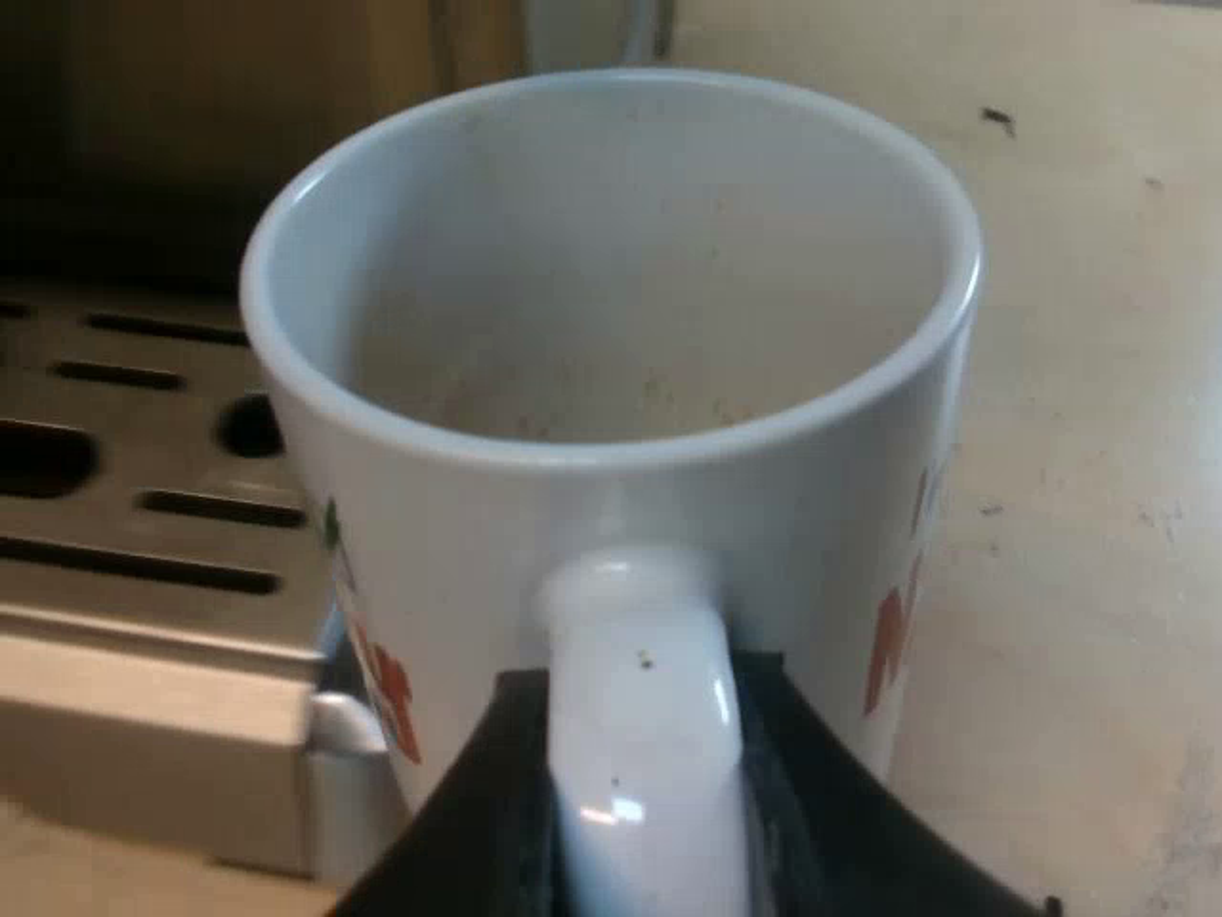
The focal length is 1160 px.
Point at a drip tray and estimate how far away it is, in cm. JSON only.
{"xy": [184, 707], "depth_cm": 20.5}
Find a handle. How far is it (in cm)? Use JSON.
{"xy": [642, 705], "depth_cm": 9.5}
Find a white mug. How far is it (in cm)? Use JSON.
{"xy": [608, 339], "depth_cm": 18.0}
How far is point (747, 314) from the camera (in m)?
0.172
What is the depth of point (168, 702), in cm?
20.6
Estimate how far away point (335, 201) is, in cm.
14.5
